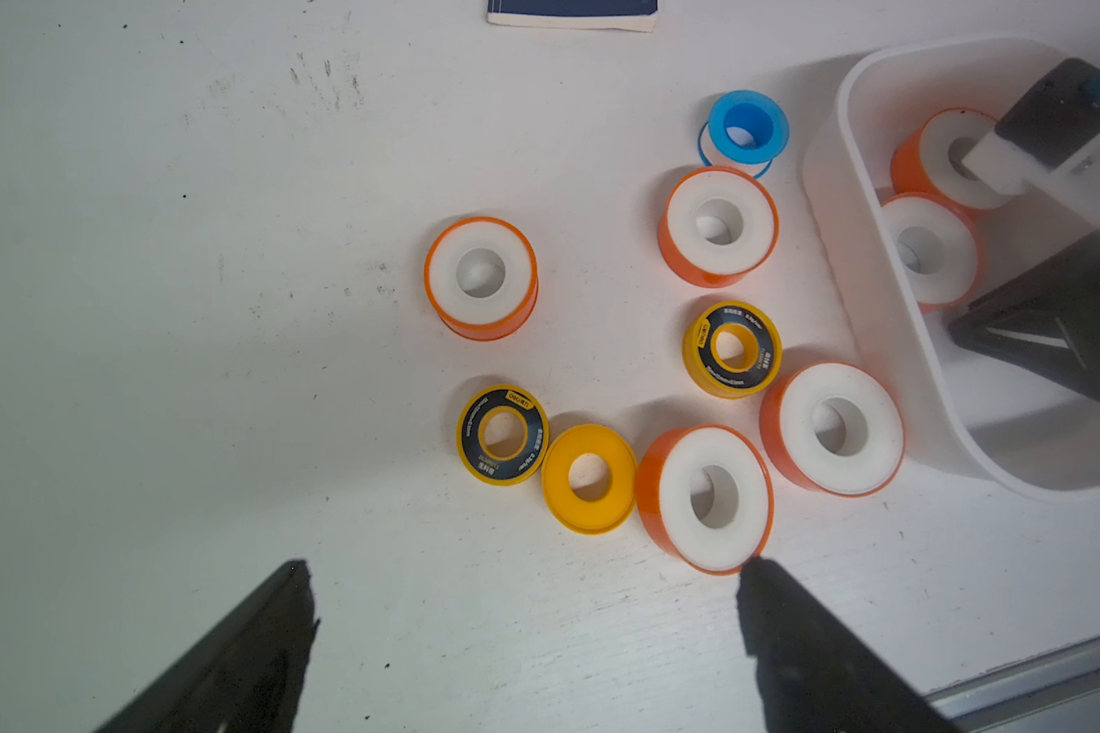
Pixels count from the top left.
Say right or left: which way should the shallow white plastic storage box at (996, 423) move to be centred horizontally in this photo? Left.
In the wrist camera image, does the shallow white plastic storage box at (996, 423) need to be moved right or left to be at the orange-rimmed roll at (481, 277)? Left.
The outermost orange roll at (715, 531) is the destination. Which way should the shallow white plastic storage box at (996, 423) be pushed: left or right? Left.
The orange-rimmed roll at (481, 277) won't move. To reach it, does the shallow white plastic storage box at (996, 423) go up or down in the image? Up.
